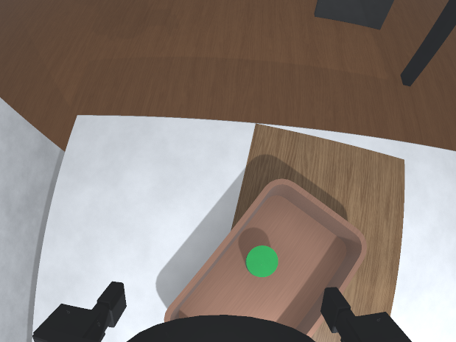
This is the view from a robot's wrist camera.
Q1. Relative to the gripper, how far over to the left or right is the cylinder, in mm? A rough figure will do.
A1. right 43

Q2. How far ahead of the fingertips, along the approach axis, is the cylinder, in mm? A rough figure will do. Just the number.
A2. 200

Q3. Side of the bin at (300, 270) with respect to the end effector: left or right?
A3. right

